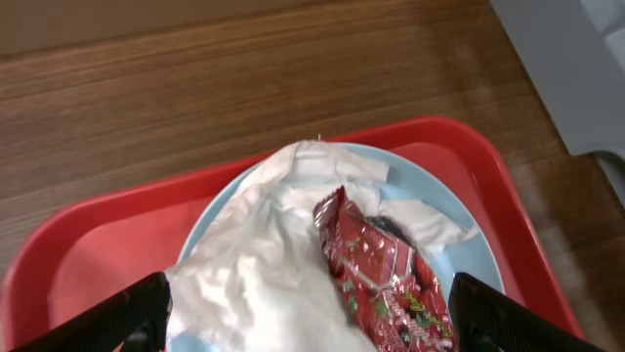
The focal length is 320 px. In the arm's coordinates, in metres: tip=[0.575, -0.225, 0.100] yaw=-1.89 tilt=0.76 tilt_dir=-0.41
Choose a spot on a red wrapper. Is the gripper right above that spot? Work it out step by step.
Red wrapper: pixel (385, 278)
Going straight down, the gripper lands at: (298, 283)
Gap right in the picture ≈ 0.050 m
Gap up in the picture ≈ 0.003 m
Picture right, in the arm's axes = (cos(yaw), sin(yaw)) = (cos(-1.89), sin(-1.89)) = (-0.314, -0.949)
Picture up, in the arm's axes = (-sin(yaw), cos(yaw)) = (0.949, -0.314)
Move = gap right × picture right + gap up × picture up = 0.050 × (-0.314, -0.949) + 0.003 × (0.949, -0.314) = (-0.013, -0.048) m
Goal = tip + move = (0.575, -0.225) + (-0.013, -0.048) = (0.562, -0.273) m
Distance to move = √((-0.013)² + (-0.048)²) = 0.050 m
Lined up (within 0.02 m)? 0.050 ≥ 0.02, so no
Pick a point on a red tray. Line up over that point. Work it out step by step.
Red tray: pixel (111, 240)
Going straight down, the gripper lands at: (298, 283)
Gap right in the picture ≈ -0.112 m
Gap up in the picture ≈ 0.022 m
Picture right, in the arm's axes = (cos(yaw), sin(yaw)) = (cos(-1.89), sin(-1.89)) = (-0.314, -0.949)
Picture up, in the arm's axes = (-sin(yaw), cos(yaw)) = (0.949, -0.314)
Move = gap right × picture right + gap up × picture up = -0.112 × (-0.314, -0.949) + 0.022 × (0.949, -0.314) = (0.056, 0.099) m
Goal = tip + move = (0.575, -0.225) + (0.056, 0.099) = (0.631, -0.126) m
Distance to move = √(0.056² + 0.099²) = 0.114 m
Already lined up (within 0.02 m)? 0.114 ≥ 0.02, so no
